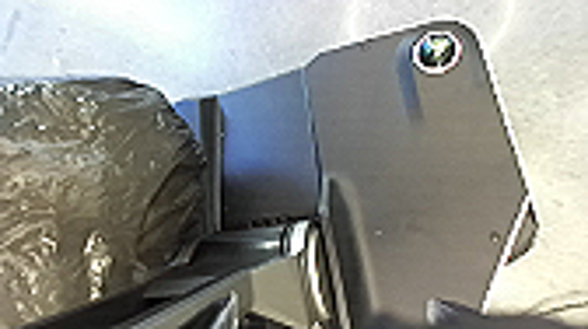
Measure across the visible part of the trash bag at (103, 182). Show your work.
Actual size ≈ 20.2 cm
Edges: (103, 78), (103, 295)
Size in pixels = 295 - 78 = 217 px
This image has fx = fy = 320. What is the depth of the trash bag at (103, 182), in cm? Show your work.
Depth = focal length · actual size / size in pixels = 320 · 20.2 / 217 = 29.8 cm
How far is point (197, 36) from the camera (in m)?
0.871
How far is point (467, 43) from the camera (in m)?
0.378
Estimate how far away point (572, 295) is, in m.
0.578
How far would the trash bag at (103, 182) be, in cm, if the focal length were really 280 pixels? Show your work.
Depth = focal length · actual size / size in pixels = 280 · 20.2 / 217 = 26.1 cm
